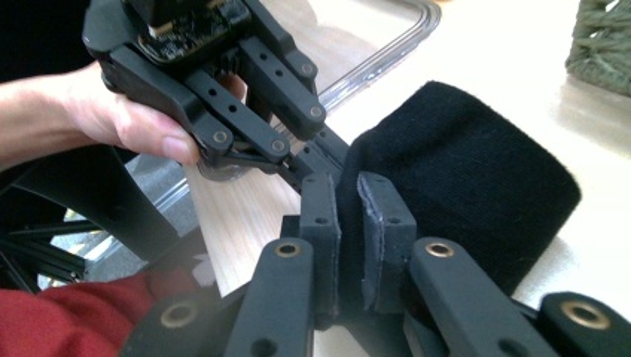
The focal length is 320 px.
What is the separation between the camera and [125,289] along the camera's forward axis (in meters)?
0.277

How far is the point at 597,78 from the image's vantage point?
0.465ft

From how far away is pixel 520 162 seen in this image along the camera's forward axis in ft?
0.269

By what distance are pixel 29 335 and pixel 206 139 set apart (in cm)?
17.9

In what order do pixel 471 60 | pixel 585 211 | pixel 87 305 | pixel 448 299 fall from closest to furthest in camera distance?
pixel 448 299 → pixel 585 211 → pixel 471 60 → pixel 87 305

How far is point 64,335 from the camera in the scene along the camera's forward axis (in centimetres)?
18.7

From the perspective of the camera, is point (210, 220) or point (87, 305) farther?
point (87, 305)

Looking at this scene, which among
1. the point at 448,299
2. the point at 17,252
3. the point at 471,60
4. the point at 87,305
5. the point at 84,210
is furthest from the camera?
the point at 17,252

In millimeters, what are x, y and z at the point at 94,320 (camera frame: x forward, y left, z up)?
(222, 153, -100)

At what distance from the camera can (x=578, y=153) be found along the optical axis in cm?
13.2

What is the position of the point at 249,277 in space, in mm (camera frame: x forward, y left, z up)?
(164, 33, -51)

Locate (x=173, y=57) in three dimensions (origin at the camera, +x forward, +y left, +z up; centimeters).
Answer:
(12.6, 5.5, 4.7)

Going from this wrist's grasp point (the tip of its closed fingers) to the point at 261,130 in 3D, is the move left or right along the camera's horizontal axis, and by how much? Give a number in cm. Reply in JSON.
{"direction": "left", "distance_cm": 3.1}

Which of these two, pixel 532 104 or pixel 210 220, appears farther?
pixel 210 220

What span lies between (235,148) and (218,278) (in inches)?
3.04

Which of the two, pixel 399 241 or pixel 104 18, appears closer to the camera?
pixel 399 241

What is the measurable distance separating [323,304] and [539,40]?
18.5 cm

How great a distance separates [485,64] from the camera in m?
0.180

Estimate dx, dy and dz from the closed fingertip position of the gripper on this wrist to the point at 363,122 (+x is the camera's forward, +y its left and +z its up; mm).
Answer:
(82, -21, 39)

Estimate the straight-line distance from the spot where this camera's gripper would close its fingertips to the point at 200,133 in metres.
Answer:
0.060

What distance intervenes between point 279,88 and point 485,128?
91mm

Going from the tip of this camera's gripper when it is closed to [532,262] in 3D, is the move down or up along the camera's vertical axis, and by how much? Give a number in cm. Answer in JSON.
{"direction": "down", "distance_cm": 2.0}

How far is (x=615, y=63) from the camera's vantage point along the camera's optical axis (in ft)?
0.433

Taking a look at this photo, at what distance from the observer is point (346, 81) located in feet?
0.727

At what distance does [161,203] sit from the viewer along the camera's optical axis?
1321 mm

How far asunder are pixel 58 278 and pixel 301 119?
1556 mm

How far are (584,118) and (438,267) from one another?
0.419 ft
